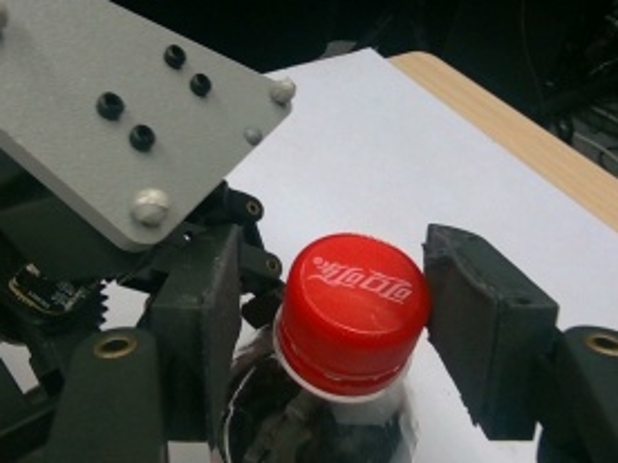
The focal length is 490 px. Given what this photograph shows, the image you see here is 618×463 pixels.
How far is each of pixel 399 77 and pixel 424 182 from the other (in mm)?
177

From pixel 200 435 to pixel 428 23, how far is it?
1.68 metres

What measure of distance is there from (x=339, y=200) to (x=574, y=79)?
5.130 ft

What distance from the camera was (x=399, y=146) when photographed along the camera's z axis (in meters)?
0.46

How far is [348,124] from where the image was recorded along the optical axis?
47.6 centimetres

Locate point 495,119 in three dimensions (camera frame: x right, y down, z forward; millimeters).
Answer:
(205, -123, 542)

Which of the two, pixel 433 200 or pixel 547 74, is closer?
pixel 433 200

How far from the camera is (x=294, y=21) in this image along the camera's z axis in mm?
1221

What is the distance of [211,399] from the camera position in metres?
0.07

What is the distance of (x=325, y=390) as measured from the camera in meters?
0.10

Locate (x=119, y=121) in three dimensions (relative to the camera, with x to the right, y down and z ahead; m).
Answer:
(-0.037, -0.022, 0.095)

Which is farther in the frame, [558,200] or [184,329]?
[558,200]

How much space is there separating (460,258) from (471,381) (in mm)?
22

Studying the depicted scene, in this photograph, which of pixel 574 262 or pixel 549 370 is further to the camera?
pixel 574 262

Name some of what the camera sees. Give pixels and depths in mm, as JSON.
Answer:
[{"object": "red cap", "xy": [352, 307], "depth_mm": 93}]

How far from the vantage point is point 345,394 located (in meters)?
0.10

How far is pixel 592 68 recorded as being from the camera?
170.1 cm

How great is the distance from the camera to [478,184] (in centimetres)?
43.4
